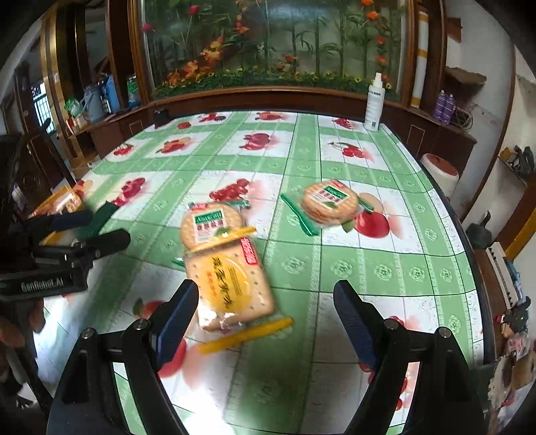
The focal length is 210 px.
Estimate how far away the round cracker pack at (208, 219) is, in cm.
24.6
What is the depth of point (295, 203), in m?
0.266
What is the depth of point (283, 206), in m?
0.267
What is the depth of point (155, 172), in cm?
34.9
